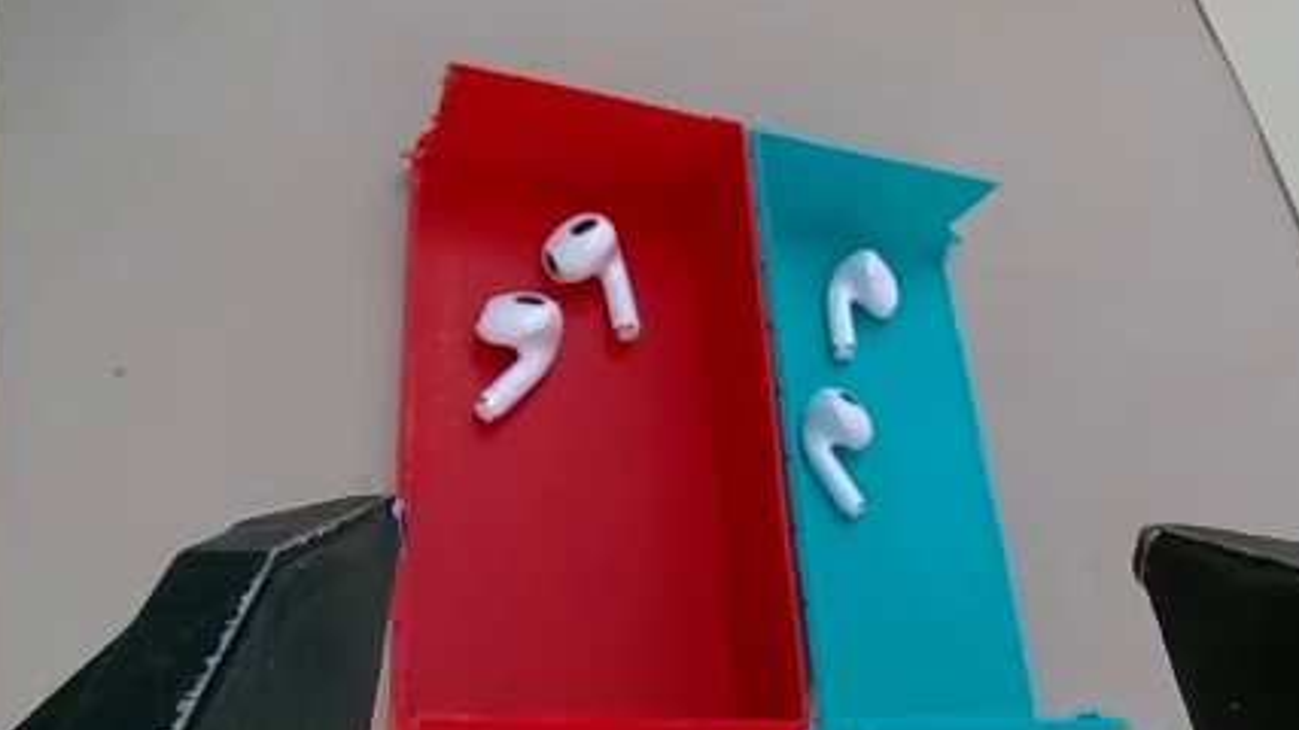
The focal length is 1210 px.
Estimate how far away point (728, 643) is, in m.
0.264
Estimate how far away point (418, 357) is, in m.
0.269
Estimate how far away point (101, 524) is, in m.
0.229
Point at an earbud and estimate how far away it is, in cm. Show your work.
Pixel: (579, 253)
Edge pixels: (558, 226), (635, 299)
Size in the image = √((635 - 558)² + (299 - 226)²) = 106 px
True size ≈ 2.5 cm
Distance from the camera = focal length · true size / size in the image = 1210 · 2.5 / 106 = 28.5 cm
